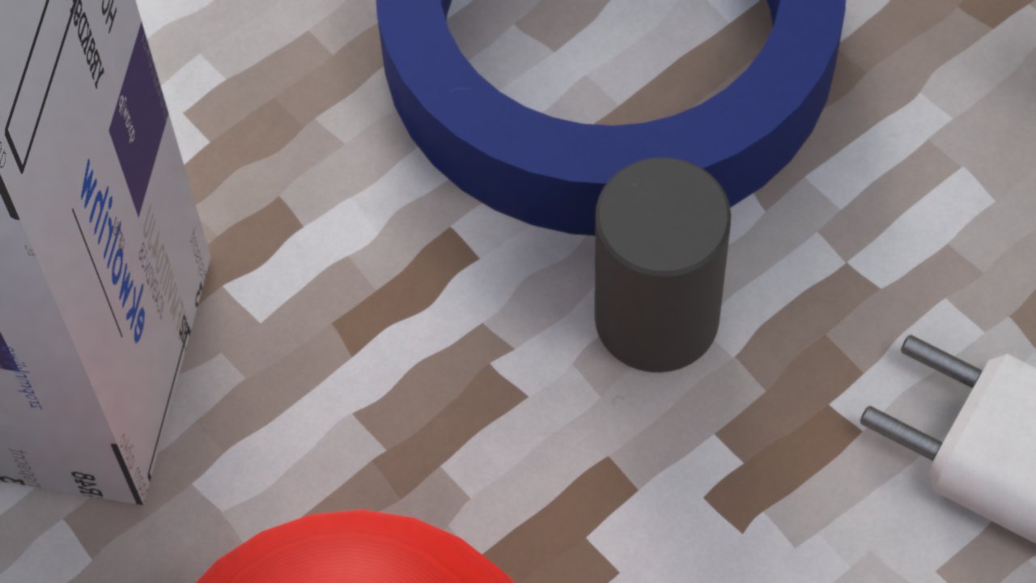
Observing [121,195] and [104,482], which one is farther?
[104,482]

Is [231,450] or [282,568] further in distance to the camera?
[231,450]

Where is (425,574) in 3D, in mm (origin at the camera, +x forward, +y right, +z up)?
(432, -16, -50)

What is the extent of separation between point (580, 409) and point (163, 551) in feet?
0.30

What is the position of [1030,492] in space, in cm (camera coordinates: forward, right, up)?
(49.2, 10.4, -4.1)

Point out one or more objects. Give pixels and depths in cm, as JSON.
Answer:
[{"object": "cylinder", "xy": [660, 263], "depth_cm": 48.2}]

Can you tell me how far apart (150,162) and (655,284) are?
0.336ft

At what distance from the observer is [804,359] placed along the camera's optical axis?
0.52 meters

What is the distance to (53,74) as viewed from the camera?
0.40 metres

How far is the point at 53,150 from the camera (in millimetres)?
410

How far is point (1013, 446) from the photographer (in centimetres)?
49.7

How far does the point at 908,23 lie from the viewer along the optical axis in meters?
0.56

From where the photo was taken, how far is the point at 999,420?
499 mm

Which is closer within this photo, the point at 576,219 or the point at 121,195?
the point at 121,195

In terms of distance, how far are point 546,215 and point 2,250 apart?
0.15m

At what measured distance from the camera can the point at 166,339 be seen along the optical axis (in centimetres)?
50.8

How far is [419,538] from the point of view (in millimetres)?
441
